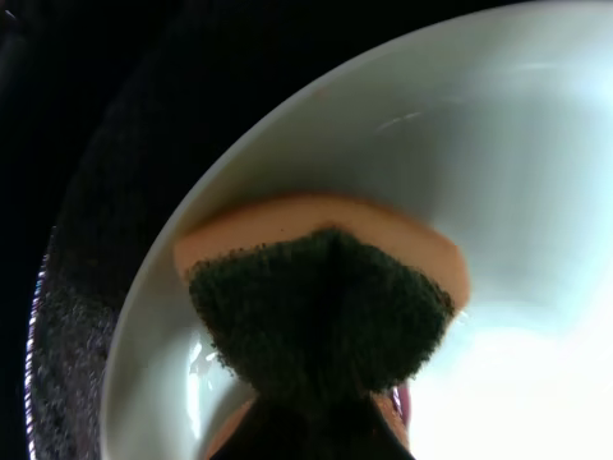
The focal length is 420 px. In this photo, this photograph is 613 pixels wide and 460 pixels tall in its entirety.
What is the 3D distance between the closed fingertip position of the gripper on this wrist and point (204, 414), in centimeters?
2.7

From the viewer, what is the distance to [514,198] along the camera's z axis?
0.097 meters

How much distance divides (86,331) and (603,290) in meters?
0.130

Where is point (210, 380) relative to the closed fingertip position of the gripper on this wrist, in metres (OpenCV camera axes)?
(-0.024, 0.001, 0.001)

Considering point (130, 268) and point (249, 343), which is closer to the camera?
point (249, 343)

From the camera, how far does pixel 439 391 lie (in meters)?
0.109

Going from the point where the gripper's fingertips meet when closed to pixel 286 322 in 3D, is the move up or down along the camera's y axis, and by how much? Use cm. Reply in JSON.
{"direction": "up", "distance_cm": 1.7}

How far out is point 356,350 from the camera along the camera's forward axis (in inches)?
2.97

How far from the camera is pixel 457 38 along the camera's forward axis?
81mm

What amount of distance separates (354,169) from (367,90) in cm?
1.7

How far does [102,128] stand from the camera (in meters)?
0.089

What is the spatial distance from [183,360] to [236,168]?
4.6cm

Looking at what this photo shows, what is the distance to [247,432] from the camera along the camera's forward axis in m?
0.061

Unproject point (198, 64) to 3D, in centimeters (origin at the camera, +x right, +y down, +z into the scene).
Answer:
(-2.2, -3.4, 8.7)

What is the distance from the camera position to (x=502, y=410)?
11.1 cm

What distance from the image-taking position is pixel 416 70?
0.084 meters

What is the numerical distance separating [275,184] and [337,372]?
40mm

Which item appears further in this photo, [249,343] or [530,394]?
[530,394]

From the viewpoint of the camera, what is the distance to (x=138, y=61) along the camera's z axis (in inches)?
3.37

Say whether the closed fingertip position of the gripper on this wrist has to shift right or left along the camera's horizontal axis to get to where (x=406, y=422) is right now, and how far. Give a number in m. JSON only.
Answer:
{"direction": "right", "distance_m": 0.026}

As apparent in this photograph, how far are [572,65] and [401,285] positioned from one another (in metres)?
0.059

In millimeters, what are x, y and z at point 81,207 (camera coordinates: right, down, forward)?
(-50, -5, 93)

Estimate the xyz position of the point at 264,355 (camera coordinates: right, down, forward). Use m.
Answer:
(-0.007, 0.022, 0.074)

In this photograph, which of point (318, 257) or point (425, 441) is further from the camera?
point (425, 441)

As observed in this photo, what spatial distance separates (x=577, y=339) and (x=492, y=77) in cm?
7.3
